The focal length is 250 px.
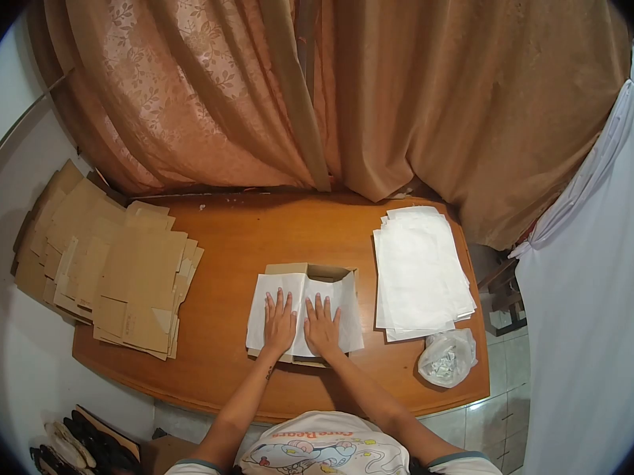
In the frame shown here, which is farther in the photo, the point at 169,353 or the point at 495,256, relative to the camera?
the point at 495,256

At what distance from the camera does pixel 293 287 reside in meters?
0.64

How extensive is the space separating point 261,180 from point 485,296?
167.4 cm

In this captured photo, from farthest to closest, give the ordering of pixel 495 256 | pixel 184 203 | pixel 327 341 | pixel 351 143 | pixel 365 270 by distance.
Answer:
pixel 495 256
pixel 184 203
pixel 365 270
pixel 351 143
pixel 327 341

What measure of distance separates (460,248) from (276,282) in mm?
662

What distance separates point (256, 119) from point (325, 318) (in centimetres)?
55.4

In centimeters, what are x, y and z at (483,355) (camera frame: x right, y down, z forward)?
(54.1, 38.5, 59.1)

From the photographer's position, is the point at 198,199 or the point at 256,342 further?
the point at 198,199

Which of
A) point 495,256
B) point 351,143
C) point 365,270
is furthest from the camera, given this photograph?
point 495,256

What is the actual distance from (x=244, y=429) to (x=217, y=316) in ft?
1.29

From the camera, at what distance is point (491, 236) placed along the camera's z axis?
0.91 metres

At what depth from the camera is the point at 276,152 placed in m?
0.70

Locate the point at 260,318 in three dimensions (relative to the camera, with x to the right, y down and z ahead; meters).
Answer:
(-0.150, 0.214, 0.611)

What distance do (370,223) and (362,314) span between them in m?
0.33

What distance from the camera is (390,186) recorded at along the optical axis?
2.747 ft

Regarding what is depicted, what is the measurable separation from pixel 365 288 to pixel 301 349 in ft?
0.94

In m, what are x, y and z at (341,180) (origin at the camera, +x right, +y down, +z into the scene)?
(0.094, -0.217, 0.918)

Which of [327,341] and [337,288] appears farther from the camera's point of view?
[337,288]

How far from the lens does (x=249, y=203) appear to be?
88.6 cm

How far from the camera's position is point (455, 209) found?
2.898 ft

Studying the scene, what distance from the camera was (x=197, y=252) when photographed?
0.77 meters

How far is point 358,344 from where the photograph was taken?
522 millimetres

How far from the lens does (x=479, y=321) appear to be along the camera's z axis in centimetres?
65.5
